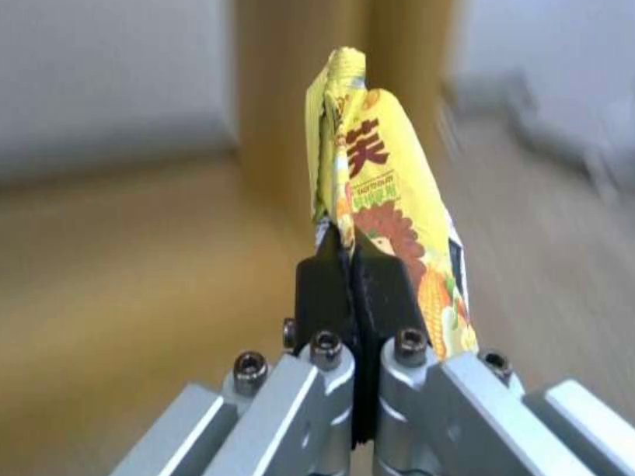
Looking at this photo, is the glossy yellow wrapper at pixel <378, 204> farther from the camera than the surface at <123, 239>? Nope
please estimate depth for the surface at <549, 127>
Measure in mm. 1039 mm
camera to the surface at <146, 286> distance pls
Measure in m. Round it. 0.44 m
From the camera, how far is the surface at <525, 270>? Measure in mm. 650 mm
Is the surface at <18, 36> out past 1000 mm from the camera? Nope
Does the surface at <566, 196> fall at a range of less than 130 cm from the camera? Yep
